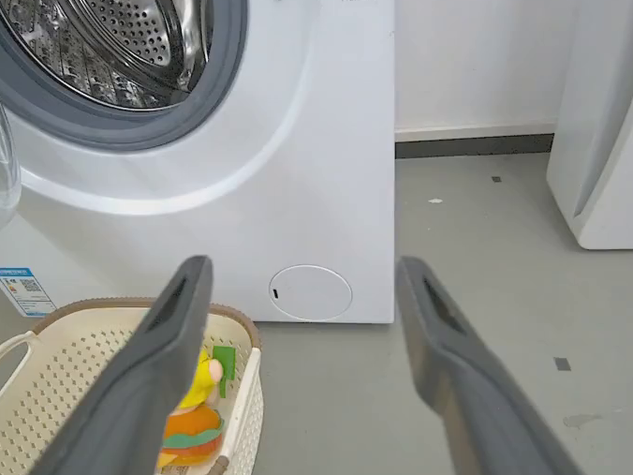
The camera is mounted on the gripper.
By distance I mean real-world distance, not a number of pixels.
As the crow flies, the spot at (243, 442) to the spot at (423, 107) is 76.1 centimetres.
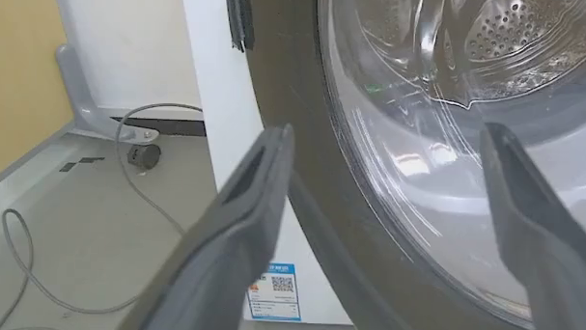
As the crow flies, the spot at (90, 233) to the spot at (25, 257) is 10.2 centimetres.
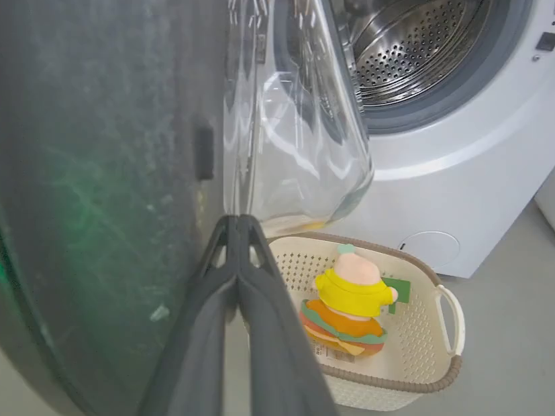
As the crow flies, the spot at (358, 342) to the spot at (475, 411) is 21.7 centimetres.
